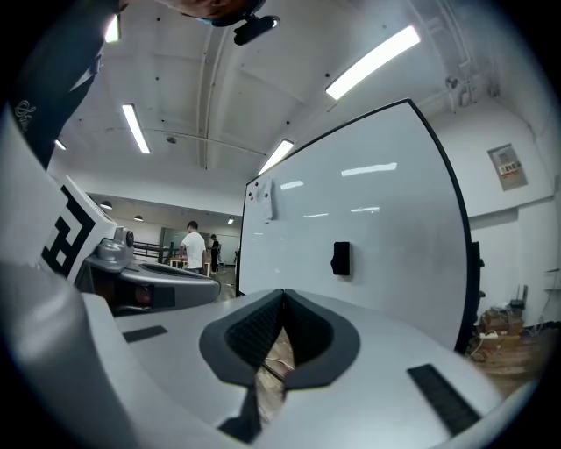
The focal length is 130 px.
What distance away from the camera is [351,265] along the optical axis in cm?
41.5

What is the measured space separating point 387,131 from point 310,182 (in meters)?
0.392

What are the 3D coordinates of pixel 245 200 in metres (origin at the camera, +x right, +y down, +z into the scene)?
(-0.323, -0.204, 1.088)

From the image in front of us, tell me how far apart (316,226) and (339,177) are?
0.740 feet

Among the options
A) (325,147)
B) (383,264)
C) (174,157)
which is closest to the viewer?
(383,264)

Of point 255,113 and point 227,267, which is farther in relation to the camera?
point 227,267

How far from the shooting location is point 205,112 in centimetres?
175.3

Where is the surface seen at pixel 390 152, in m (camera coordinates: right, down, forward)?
(0.379, -0.257, 0.361)

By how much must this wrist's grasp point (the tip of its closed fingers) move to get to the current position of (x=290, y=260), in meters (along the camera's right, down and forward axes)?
(0.039, 0.118, 0.517)

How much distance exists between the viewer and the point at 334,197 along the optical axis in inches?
20.08

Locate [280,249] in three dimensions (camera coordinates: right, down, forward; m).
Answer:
(-0.021, 0.132, 0.688)

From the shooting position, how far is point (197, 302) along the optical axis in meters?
0.107

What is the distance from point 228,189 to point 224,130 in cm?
174.2

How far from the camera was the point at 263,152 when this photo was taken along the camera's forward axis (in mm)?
2999

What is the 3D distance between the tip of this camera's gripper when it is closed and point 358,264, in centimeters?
39.7

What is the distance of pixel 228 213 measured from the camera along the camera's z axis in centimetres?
362.0

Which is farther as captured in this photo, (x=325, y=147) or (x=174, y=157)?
(x=174, y=157)

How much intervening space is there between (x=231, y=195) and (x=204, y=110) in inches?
91.39

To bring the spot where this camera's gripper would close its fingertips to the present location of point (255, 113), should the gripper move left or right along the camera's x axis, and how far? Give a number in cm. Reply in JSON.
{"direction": "left", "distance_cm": 51.2}

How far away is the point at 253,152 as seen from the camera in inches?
105.27

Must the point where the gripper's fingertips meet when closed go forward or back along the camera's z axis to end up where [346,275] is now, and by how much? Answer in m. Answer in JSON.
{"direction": "forward", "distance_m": 0.314}

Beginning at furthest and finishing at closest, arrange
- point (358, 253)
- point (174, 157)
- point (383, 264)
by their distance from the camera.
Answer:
1. point (174, 157)
2. point (358, 253)
3. point (383, 264)

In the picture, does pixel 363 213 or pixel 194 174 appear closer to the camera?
pixel 363 213

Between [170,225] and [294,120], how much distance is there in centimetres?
527.9

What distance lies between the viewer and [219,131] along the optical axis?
7.533 feet

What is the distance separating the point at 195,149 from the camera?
8.990 ft

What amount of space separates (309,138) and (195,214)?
4831 millimetres
